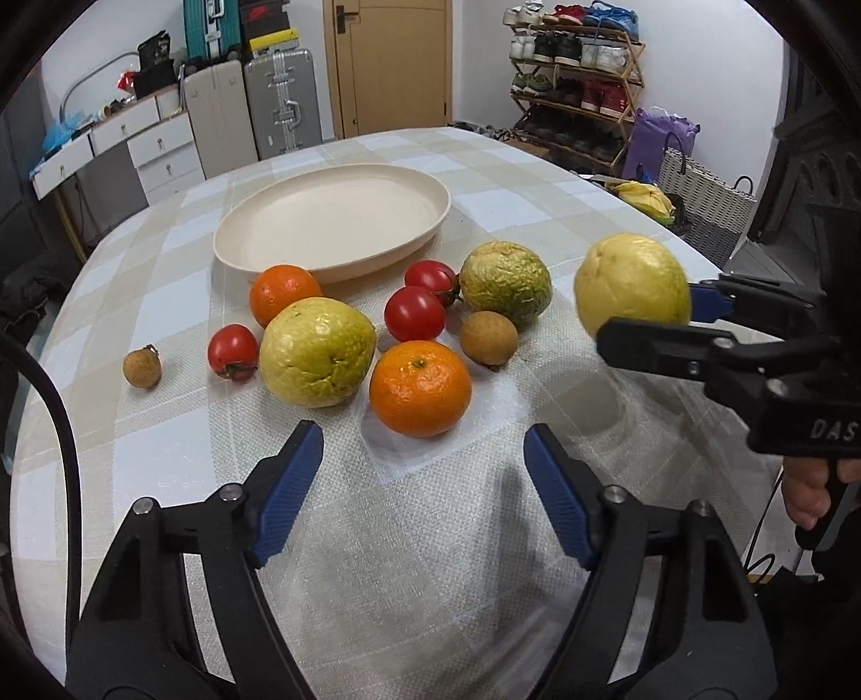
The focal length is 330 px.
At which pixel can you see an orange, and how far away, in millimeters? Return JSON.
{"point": [421, 388], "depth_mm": 142}
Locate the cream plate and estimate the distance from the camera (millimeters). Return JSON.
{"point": [334, 221], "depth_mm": 313}
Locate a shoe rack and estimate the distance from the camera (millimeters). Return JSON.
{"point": [576, 81], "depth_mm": 1295}
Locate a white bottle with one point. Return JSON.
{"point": null}
